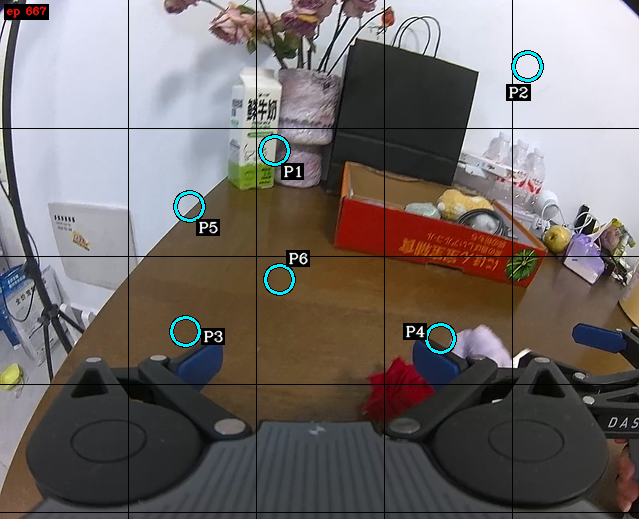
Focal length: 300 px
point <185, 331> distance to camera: 23.2 cm
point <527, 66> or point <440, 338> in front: Point <440, 338>
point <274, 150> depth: 52.7 cm
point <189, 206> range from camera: 73.4 cm
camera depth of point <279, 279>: 31.7 cm
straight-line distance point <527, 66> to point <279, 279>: 77.9 cm
